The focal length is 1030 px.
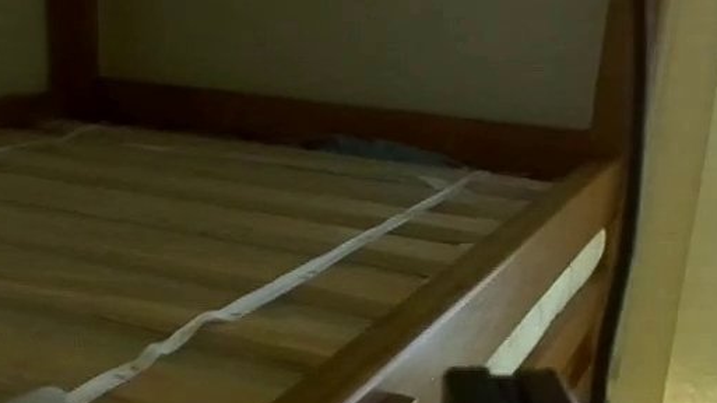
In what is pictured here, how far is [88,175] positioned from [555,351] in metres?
0.56

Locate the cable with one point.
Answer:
(638, 74)

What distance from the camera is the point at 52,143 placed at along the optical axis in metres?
1.36

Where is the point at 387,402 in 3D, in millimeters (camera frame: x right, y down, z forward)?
(16, 113, 571)

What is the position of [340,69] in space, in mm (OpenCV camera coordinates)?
(-28, -196, 1572)

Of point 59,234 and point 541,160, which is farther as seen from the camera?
point 541,160

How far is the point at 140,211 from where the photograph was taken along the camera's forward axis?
3.428 feet

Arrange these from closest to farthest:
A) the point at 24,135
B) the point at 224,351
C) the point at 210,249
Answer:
the point at 224,351 → the point at 210,249 → the point at 24,135

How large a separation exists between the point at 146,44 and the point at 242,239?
794mm

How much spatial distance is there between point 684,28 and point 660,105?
0.10 meters

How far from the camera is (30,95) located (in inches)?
63.38

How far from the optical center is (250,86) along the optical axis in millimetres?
1623

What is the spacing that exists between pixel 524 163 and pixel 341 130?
27.8 cm

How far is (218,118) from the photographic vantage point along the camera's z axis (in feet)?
5.25

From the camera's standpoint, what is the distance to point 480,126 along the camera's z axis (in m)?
1.46

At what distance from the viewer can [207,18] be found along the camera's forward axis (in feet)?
5.32

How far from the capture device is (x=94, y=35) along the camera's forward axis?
1.68 metres

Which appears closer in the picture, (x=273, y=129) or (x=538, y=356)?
(x=538, y=356)
